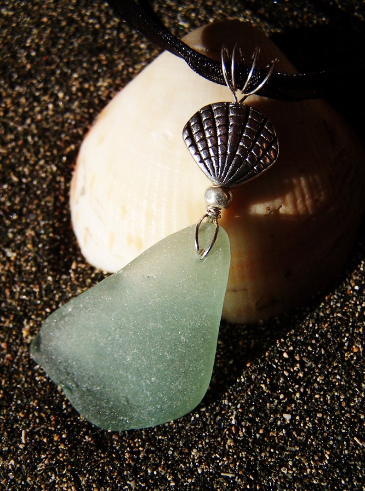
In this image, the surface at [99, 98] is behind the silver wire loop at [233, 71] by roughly 0.033 m.
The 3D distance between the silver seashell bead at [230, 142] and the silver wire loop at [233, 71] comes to 0.012 m.
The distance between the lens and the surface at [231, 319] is 0.124 m.
